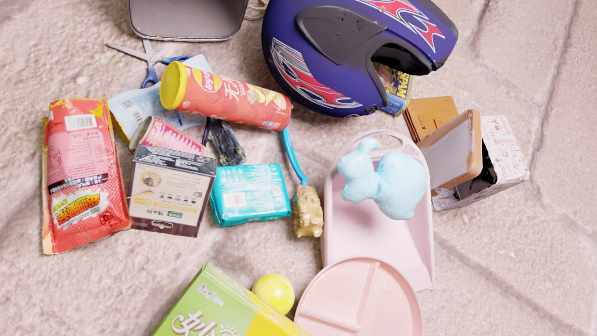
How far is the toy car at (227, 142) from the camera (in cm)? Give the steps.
Opposite edges: (212, 118), (236, 165)
Physical size ~ 8.7 cm
Size in pixels = sqrt((236 - 212)**2 + (165 - 118)**2) = 53 px
Focal length ~ 430 px
Depth = focal length * physical size / size in pixels = 430 * 8.7 / 53 = 70.6 cm
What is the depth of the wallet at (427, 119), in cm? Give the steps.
Opposite edges: (407, 126), (452, 97)
Physical size ~ 11.4 cm
Size in pixels = sqrt((452 - 407)**2 + (126 - 97)**2) = 54 px
Depth = focal length * physical size / size in pixels = 430 * 11.4 / 54 = 90.8 cm
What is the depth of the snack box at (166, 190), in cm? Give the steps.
Opposite edges: (128, 185), (209, 197)
Physical size ~ 12.0 cm
Size in pixels = sqrt((209 - 128)**2 + (197 - 185)**2) = 82 px
Depth = focal length * physical size / size in pixels = 430 * 12.0 / 82 = 62.9 cm
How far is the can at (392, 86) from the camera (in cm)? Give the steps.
Opposite edges: (392, 68), (392, 115)
Physical size ~ 9.7 cm
Size in pixels = 115 - 68 = 47 px
Depth = focal length * physical size / size in pixels = 430 * 9.7 / 47 = 88.7 cm
